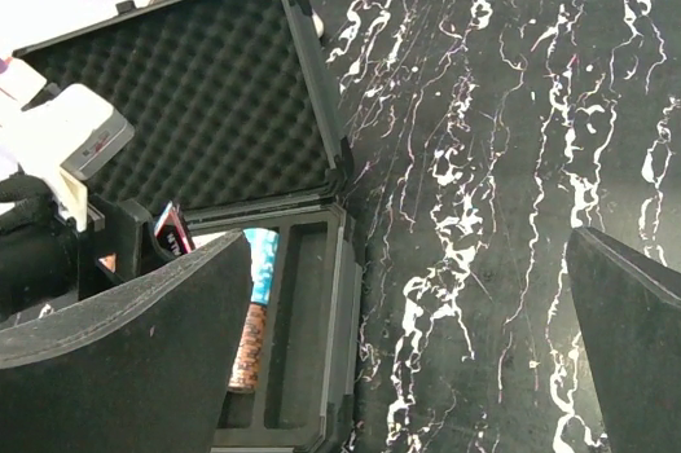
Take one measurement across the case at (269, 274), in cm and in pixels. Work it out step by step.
Actual span ≈ 41.2 cm
Edges: (152, 6), (341, 437)
Apparent span = sqrt((341 - 152)^2 + (437 - 6)^2) = 471 px
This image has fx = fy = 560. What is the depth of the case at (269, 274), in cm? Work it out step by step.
Depth = focal length * actual span / apparent span = 560 * 41.2 / 471 = 49.0 cm
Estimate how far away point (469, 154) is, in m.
0.547
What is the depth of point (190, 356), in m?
0.106
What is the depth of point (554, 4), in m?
0.594
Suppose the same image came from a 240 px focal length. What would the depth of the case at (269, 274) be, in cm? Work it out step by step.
Depth = focal length * actual span / apparent span = 240 * 41.2 / 471 = 21.0 cm
